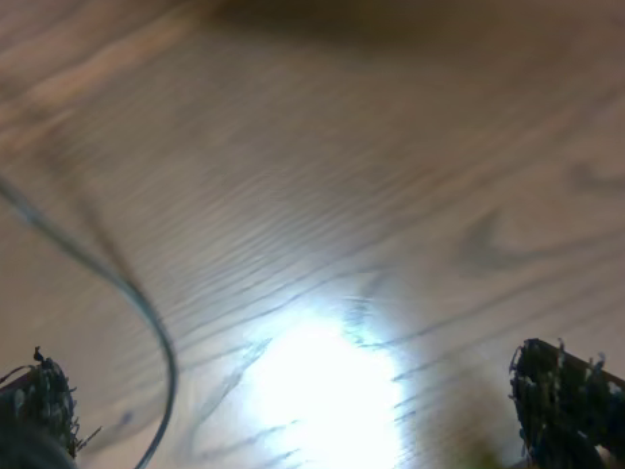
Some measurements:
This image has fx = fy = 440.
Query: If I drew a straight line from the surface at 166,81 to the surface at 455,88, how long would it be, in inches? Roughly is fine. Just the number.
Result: 7
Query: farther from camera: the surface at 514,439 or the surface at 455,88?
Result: surface at 514,439
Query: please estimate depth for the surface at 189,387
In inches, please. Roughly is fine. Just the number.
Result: 11
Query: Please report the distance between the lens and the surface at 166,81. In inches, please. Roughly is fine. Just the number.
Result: 10
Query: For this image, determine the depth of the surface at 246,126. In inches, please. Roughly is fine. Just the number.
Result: 10
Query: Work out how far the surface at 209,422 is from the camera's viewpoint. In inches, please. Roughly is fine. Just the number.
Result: 11
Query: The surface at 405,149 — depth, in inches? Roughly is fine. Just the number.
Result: 10
